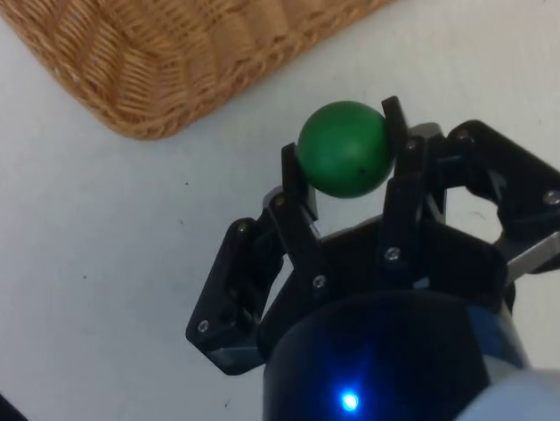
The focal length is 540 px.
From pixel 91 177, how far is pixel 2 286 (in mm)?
160

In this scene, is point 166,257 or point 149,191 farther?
point 166,257

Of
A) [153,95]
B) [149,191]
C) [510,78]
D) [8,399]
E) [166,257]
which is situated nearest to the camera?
[153,95]

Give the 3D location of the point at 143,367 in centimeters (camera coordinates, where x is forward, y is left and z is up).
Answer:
(57.6, 14.5, -16.6)

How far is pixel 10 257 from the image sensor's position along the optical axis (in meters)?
0.496

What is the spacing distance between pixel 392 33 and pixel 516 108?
115mm

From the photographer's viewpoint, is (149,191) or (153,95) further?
(149,191)

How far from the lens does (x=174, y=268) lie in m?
0.502

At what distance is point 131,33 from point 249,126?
108 mm

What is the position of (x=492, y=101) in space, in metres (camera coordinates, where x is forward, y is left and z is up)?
(0.410, -0.160, 0.082)

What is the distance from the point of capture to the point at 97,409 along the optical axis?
2.025ft

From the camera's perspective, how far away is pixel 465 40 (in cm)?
38.5

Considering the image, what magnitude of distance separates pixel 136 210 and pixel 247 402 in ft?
0.896

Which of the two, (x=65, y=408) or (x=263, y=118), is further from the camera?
(x=65, y=408)

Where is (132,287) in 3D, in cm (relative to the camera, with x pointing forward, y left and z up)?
(51.5, 14.0, -7.3)

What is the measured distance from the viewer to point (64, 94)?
40.9 centimetres

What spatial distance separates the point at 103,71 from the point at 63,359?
1.137 feet

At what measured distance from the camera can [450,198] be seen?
18.03 inches

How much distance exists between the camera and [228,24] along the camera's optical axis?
35.6 cm

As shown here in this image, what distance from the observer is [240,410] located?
61.7 centimetres

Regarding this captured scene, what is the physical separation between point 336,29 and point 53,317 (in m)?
0.397

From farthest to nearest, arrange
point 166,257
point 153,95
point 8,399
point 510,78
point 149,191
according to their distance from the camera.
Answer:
point 8,399, point 166,257, point 149,191, point 510,78, point 153,95

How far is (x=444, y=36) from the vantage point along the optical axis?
1.256 feet
